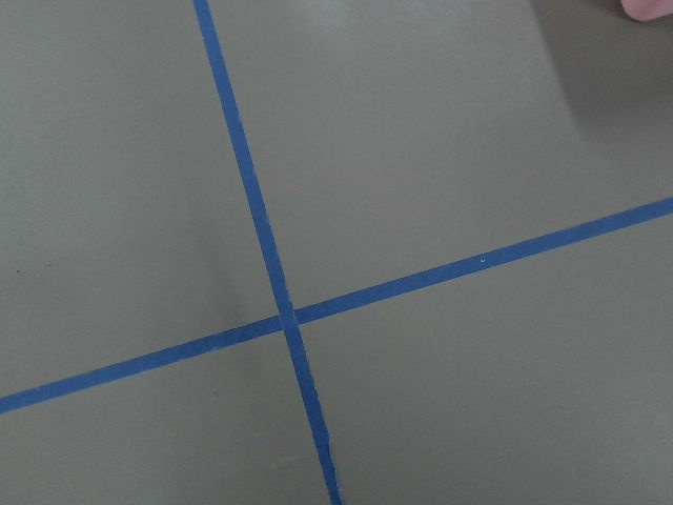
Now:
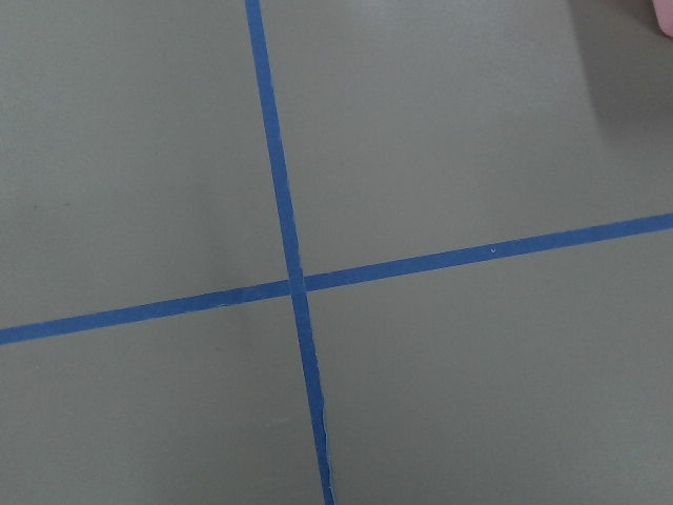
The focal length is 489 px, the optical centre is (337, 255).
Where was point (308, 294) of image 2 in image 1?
[300, 327]
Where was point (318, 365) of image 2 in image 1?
[318, 398]
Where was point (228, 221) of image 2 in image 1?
[212, 263]
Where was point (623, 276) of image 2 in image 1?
[618, 271]
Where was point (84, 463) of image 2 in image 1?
out of view
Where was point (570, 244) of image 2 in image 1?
[560, 245]
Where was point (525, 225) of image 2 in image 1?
[512, 231]
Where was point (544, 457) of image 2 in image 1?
[559, 466]
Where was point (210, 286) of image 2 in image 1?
[201, 331]
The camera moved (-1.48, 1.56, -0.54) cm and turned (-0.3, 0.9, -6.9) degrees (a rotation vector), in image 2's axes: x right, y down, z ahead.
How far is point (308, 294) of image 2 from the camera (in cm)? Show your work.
Match in image 1: (300, 327)
Lens distortion: small
Corrected for the turn = (300, 327) rotated by (0.3, -0.9, 6.9) degrees = (284, 319)
Shift in y = 319 - 294 = 25 px
Pixels from centre = 319 - 255 = 64 px
Depth = (focal length * move down - pixels from centre * move ahead) / shift = (489 * 1.56 - 64 * (-0.54)) / 25 = (762.84 - (-34.56)) / 25 = 797.4 / 25 = 31.9 cm
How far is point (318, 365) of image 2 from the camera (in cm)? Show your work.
Match in image 1: (318, 398)
Lens distortion: small
Corrected for the turn = (318, 398) rotated by (0.3, -0.9, 6.9) degrees = (293, 392)
Shift in y = 392 - 365 = 27 px
Pixels from centre = 392 - 255 = 137 px
Depth = (focal length * move down - pixels from centre * move ahead) / shift = (489 * 1.56 - 137 * (-0.54)) / 27 = (762.84 - (-73.98)) / 27 = 836.82 / 27 = 31.0 cm
